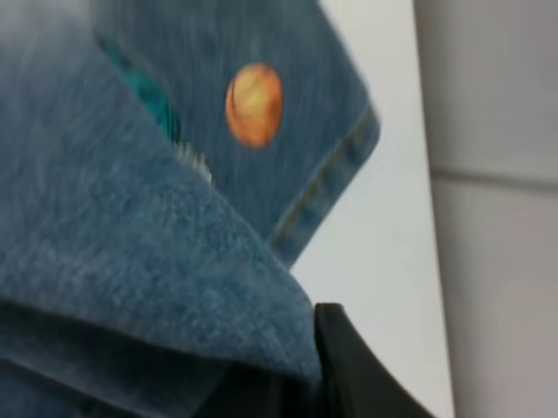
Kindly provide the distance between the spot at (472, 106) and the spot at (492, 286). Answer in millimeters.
Close to 113 mm.
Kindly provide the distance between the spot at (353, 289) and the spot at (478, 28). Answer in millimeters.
Close to 144 mm.
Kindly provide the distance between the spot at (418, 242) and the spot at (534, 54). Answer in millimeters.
Close to 105 mm.
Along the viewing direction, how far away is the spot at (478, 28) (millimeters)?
The spot at (478, 28) sits about 268 mm away.
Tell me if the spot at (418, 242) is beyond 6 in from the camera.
yes
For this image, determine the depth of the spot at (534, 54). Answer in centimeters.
Close to 25.3 cm.
